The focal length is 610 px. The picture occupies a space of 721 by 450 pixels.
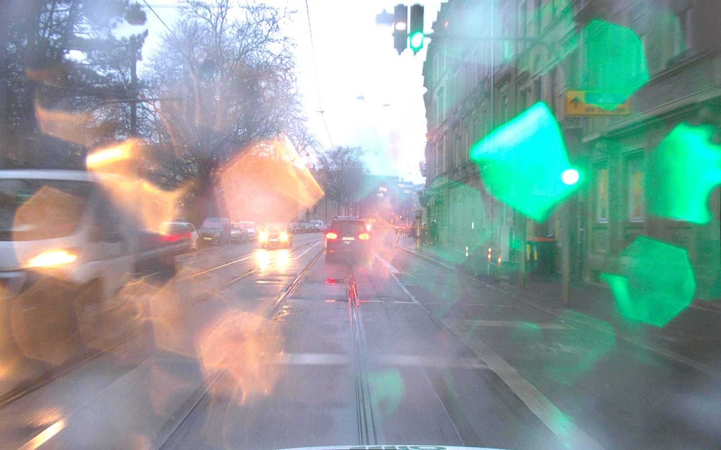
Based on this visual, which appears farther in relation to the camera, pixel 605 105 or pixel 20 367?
pixel 605 105

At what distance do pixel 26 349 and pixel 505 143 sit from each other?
9292mm

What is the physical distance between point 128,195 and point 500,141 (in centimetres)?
738

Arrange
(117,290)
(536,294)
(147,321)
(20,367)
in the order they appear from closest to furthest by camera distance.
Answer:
(20,367)
(117,290)
(147,321)
(536,294)

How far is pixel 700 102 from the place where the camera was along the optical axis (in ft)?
37.6

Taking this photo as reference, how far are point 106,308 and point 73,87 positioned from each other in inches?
1162

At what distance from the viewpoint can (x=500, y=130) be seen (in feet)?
41.3

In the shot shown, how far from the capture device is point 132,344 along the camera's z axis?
24.5 feet

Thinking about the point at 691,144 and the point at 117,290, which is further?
the point at 691,144

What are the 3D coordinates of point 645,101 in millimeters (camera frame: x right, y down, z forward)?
(5476, -2249, 11900)

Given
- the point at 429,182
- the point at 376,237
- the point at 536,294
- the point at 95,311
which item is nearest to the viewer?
the point at 95,311

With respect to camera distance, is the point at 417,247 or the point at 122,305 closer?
the point at 122,305

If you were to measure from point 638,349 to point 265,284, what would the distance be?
929 cm

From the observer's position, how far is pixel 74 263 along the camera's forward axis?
7.56 m

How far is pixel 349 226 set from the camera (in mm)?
23675

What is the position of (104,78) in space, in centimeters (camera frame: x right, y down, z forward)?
(-1260, -656, 2917)

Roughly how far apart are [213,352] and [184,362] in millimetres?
465

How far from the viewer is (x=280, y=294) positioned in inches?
515

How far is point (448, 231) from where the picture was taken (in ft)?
132

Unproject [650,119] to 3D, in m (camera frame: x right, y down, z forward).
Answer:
(5.55, -1.90, 11.85)

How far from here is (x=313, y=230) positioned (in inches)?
933

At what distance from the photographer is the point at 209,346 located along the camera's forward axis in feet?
24.6

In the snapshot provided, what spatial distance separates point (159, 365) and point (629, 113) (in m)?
9.94
